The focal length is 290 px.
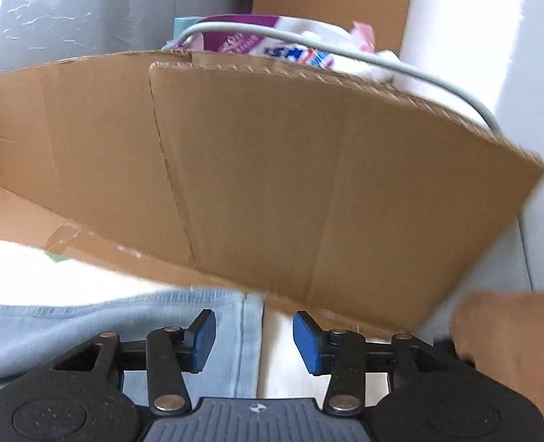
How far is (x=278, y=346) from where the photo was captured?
8.67 inches

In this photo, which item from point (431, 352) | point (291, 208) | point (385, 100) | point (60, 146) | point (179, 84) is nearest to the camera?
point (431, 352)

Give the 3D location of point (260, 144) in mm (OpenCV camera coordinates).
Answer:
(-6, -45, 171)

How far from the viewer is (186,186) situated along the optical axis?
0.22 meters

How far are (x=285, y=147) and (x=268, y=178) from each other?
2.9cm

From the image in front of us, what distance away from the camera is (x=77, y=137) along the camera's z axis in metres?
0.25

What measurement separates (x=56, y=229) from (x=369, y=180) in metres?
0.38

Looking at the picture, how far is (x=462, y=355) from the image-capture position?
12.3cm

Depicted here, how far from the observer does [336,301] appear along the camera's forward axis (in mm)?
252

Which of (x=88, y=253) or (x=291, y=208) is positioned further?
(x=88, y=253)

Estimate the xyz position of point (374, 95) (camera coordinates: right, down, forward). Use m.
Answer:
(0.047, -0.059, 0.123)

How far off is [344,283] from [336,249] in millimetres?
39

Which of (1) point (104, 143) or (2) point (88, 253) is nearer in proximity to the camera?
(1) point (104, 143)

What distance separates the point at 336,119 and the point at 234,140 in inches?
2.56

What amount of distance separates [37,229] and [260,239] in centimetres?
33.1

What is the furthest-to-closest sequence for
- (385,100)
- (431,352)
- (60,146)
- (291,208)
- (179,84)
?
1. (60,146)
2. (291,208)
3. (179,84)
4. (385,100)
5. (431,352)

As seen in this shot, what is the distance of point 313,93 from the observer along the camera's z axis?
0.443 feet

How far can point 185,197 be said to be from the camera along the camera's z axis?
0.761ft

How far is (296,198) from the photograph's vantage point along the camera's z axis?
19.1 centimetres

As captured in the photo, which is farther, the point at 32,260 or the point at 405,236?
the point at 32,260

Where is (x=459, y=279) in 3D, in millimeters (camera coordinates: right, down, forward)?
(139, 39, 185)

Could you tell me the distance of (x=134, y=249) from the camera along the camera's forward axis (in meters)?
0.31

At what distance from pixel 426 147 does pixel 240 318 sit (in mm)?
184
